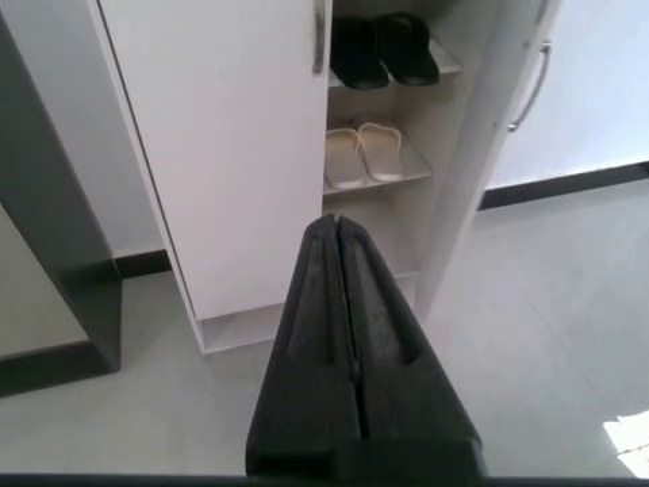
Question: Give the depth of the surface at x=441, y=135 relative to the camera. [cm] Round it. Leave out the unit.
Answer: 75

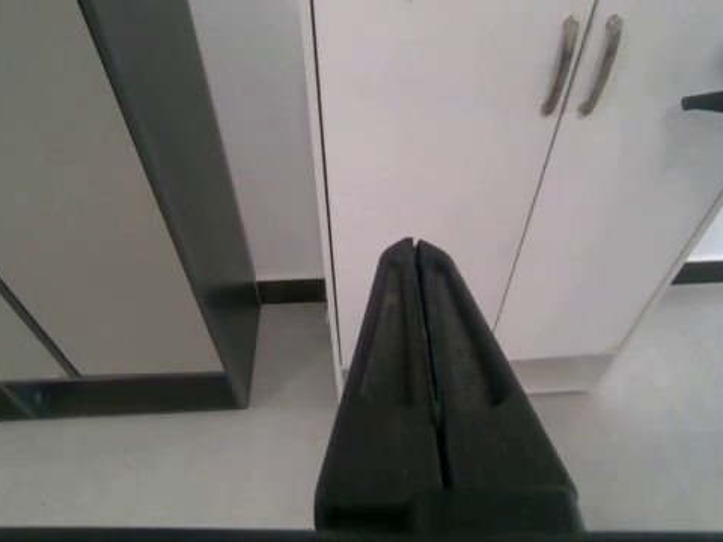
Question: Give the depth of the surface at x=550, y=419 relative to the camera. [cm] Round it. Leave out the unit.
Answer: 91

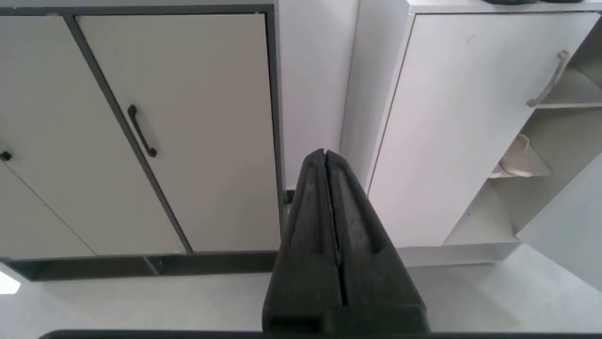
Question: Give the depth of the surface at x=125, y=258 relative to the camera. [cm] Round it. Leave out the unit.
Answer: 88

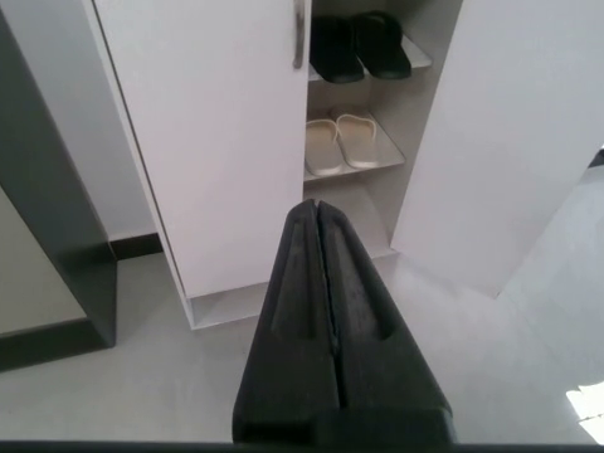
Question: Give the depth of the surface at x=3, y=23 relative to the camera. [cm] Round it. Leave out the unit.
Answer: 62

